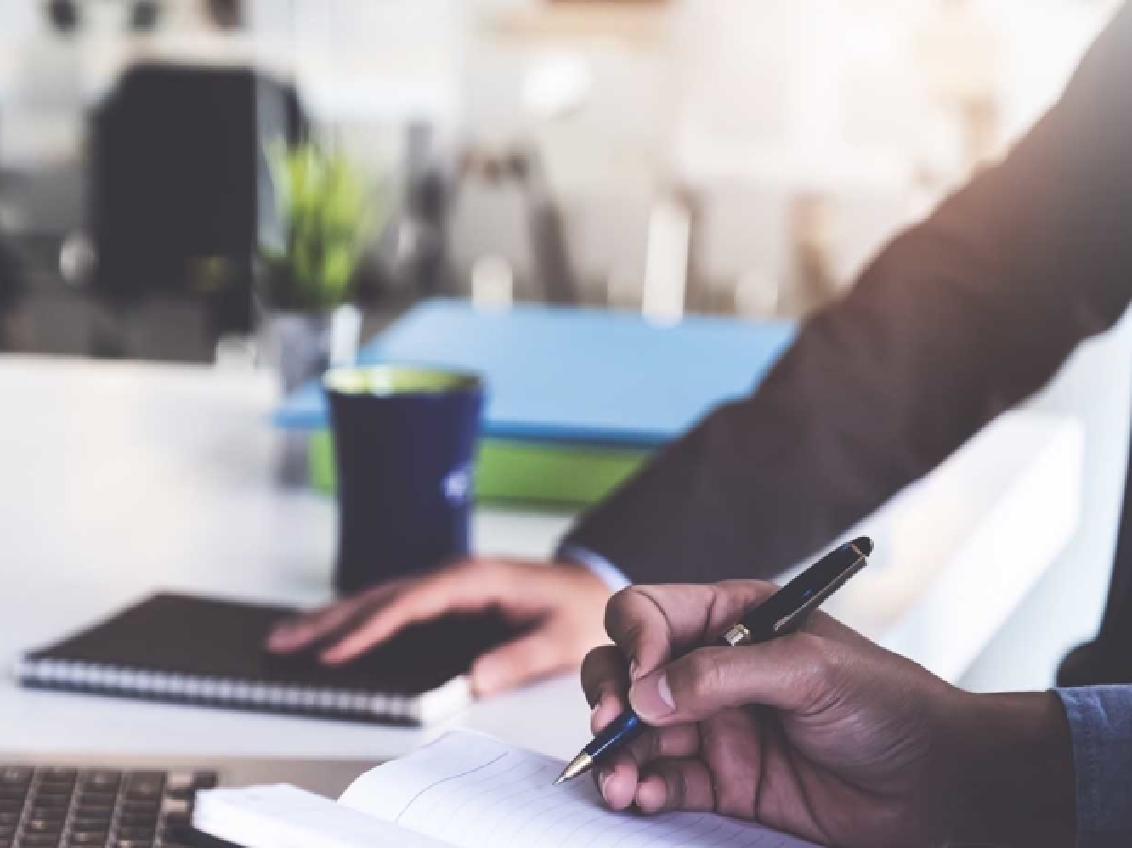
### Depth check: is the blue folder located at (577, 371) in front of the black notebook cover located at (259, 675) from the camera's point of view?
No

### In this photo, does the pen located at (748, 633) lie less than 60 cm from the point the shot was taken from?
No

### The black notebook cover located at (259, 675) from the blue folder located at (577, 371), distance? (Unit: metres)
0.52 m

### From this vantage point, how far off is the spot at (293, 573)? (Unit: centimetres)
125 cm

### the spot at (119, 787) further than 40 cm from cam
Yes

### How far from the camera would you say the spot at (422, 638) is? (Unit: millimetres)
1099 mm

